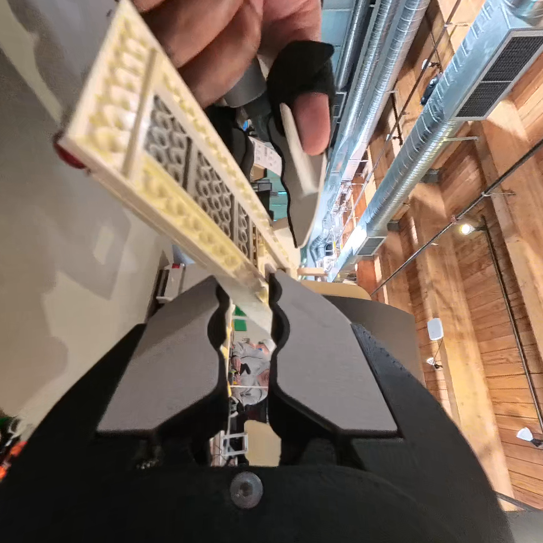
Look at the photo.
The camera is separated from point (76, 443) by 5.5 cm.
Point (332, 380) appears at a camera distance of 7.4 cm.
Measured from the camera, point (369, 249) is 498.5 cm away.
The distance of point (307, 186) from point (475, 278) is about 417.2 cm.
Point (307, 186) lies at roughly 16.6 cm from the camera.
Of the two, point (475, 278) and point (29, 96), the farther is point (475, 278).
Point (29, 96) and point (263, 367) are 254.1 cm apart.
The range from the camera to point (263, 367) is 248.0 cm.
